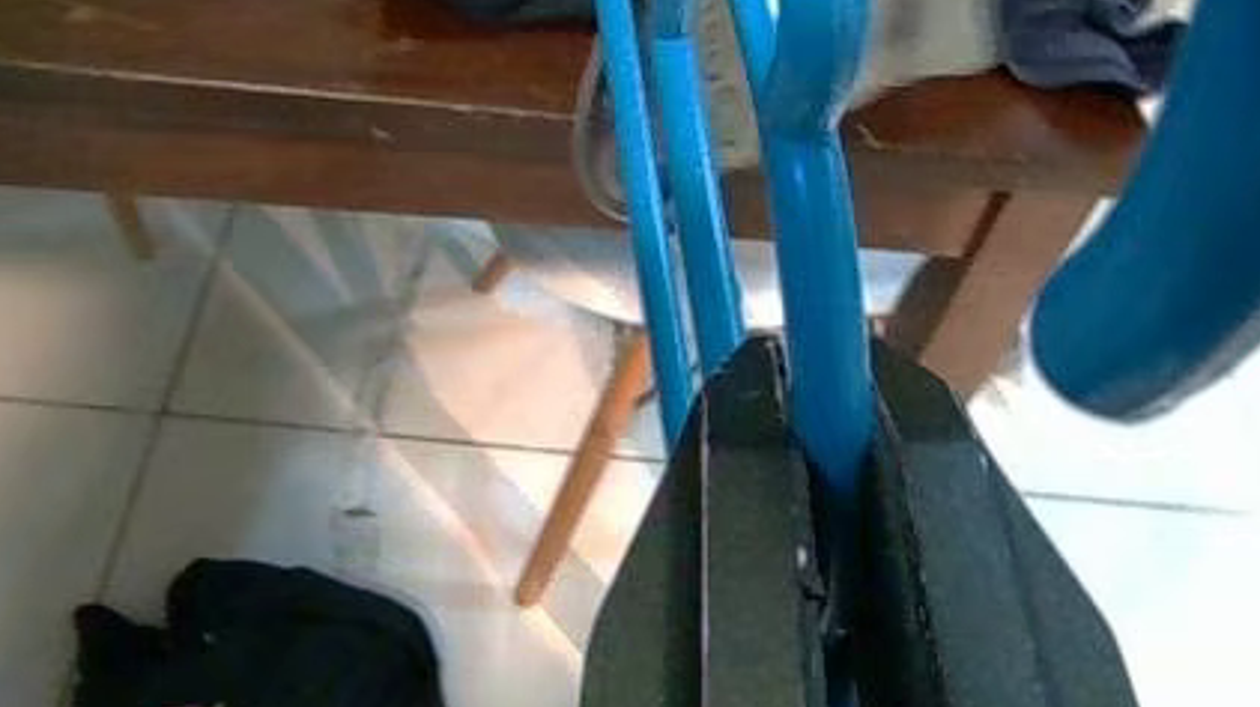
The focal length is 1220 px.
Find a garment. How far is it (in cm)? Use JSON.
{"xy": [315, 663], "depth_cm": 85.6}
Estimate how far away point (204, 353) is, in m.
1.04
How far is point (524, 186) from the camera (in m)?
0.43
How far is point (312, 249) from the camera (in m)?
1.13
